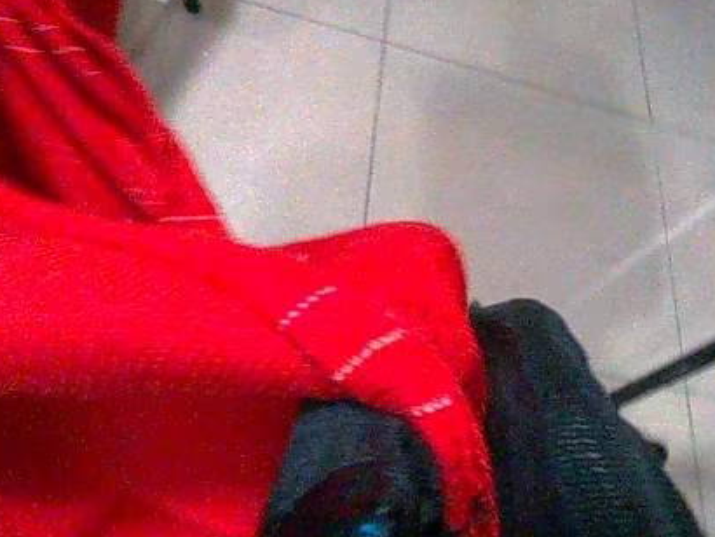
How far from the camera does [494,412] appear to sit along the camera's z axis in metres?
0.068

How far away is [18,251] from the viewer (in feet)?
0.277

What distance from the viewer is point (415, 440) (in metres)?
0.062

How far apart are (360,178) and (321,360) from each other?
1009mm

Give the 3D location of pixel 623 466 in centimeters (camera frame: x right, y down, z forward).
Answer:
(2.3, 1.7, 5.9)

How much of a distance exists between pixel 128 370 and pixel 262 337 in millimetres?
16

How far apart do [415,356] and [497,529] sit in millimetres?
17

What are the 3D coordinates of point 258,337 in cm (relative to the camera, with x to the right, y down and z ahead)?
(-1.0, 0.7, 6.9)

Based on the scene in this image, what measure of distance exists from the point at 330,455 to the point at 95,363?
3.0cm

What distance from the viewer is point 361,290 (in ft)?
0.235

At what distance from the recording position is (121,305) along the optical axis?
7.4cm

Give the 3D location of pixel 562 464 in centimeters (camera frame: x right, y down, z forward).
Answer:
(1.8, 1.7, 5.9)

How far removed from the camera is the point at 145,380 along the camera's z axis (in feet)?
0.241

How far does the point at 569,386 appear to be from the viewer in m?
0.066

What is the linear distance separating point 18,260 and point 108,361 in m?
0.020

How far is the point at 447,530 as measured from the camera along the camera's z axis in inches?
2.39

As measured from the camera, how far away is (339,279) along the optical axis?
7.1 centimetres
